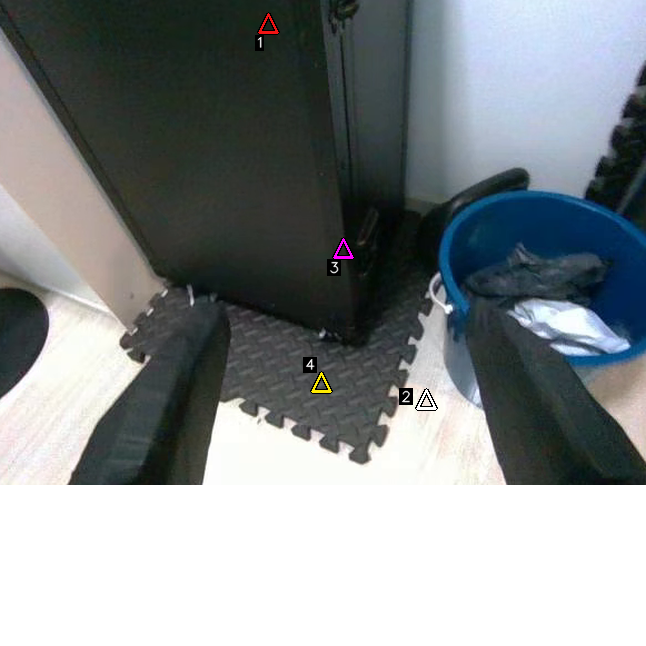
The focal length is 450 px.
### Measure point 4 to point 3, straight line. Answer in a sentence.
I'd say 29.4 cm.

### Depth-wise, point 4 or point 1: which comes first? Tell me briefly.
Should be point 1.

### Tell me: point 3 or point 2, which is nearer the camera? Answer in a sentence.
That's point 3.

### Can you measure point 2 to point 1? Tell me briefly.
65.2 cm

